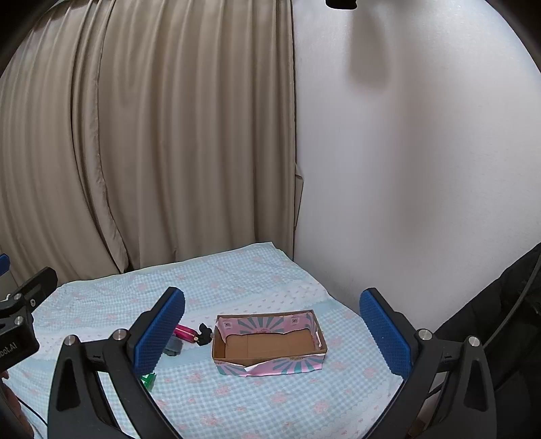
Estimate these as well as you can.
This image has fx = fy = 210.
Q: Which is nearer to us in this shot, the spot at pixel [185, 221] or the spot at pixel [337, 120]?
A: The spot at pixel [337, 120]
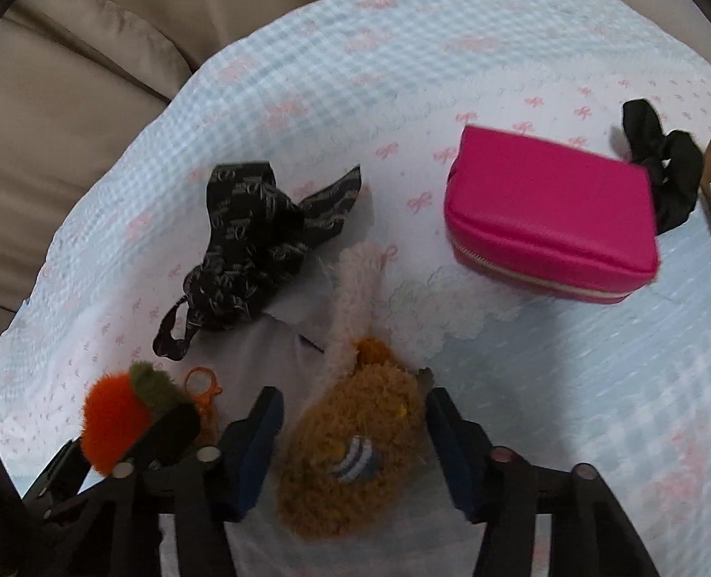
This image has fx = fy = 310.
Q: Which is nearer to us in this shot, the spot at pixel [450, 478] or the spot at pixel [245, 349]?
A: The spot at pixel [450, 478]
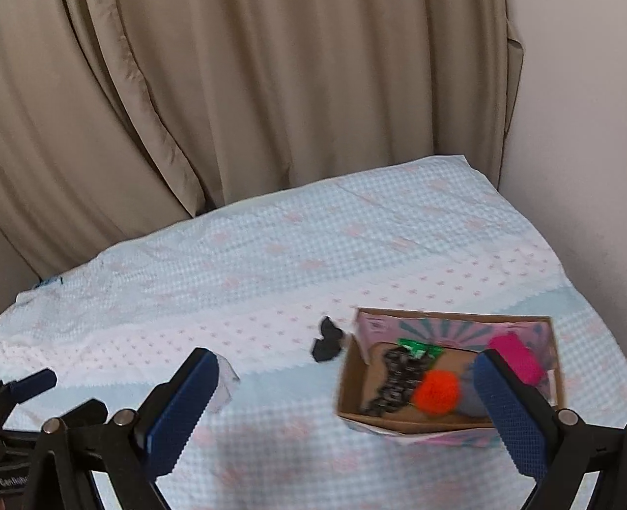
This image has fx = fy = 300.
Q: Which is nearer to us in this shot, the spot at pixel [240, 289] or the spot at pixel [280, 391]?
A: The spot at pixel [280, 391]
